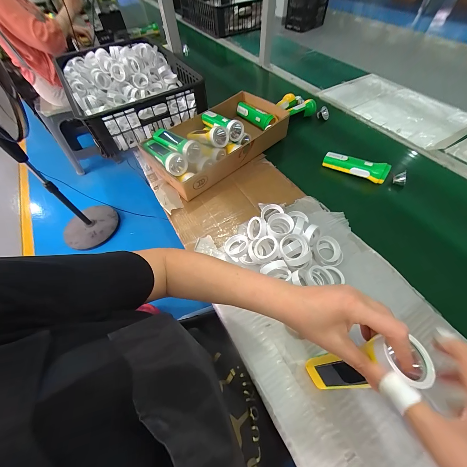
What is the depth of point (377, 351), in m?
0.247
